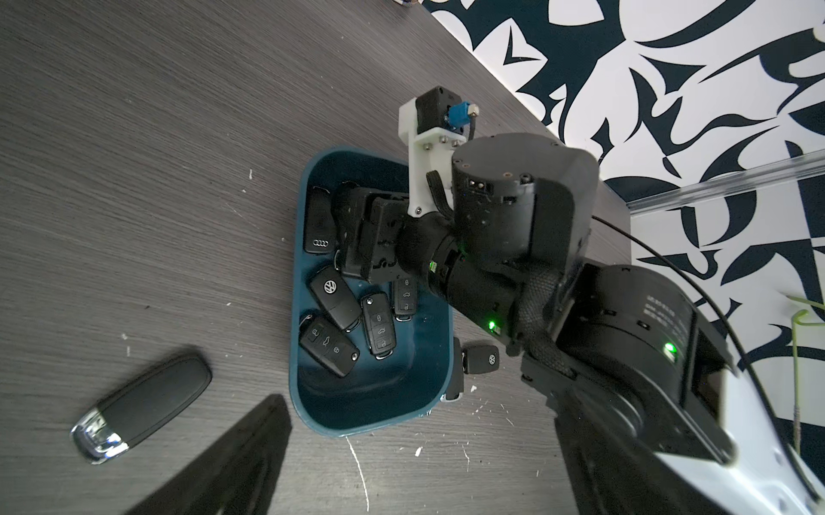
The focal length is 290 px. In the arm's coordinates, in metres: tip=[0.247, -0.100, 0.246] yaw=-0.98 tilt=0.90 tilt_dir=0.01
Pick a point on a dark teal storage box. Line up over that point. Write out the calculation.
Dark teal storage box: pixel (391, 390)
Where the gripper would land: (299, 362)
Error right in the picture ≈ 0.109 m
Error up in the picture ≈ -0.040 m
Picture right, in the arm's axes = (cos(yaw), sin(yaw)) = (cos(-0.98), sin(-0.98)) = (0.557, -0.830)
Picture up, in the arm's axes = (-sin(yaw), cos(yaw)) = (0.830, 0.557)
Move = error right × picture right + error up × picture up = 0.109 × (0.557, -0.830) + (-0.040) × (0.830, 0.557) = (0.028, -0.113) m
New position = tip + move = (0.247, -0.100) + (0.028, -0.113) = (0.275, -0.213) m
Distance to move = √(0.028² + (-0.113)²) = 0.116 m
Lined up before moving (within 0.02 m)? 0.116 ≥ 0.02, so no
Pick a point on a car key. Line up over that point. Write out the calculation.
Car key: pixel (379, 328)
Where the gripper would land: (299, 362)
Error right in the picture ≈ 0.093 m
Error up in the picture ≈ 0.023 m
Picture right, in the arm's axes = (cos(yaw), sin(yaw)) = (cos(-0.98), sin(-0.98)) = (0.557, -0.830)
Picture up, in the arm's axes = (-sin(yaw), cos(yaw)) = (0.830, 0.557)
Move = error right × picture right + error up × picture up = 0.093 × (0.557, -0.830) + 0.023 × (0.830, 0.557) = (0.071, -0.064) m
New position = tip + move = (0.247, -0.100) + (0.071, -0.064) = (0.318, -0.164) m
Distance to move = √(0.071² + (-0.064)²) = 0.096 m
Lined up before moving (within 0.02 m)? 0.096 ≥ 0.02, so no
